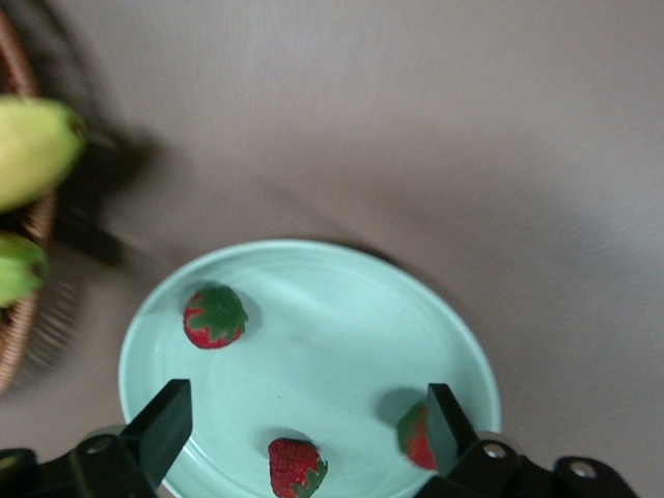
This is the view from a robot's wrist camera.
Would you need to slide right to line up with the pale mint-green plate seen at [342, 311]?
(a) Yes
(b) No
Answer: a
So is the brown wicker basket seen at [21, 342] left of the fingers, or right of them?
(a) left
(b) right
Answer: a
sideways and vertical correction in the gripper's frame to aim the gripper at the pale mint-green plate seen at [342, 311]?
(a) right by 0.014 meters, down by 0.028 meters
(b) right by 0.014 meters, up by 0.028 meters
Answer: b
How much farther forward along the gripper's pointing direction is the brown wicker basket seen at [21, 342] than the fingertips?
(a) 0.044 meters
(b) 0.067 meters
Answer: a
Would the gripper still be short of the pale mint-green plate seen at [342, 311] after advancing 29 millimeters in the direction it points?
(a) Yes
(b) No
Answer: a
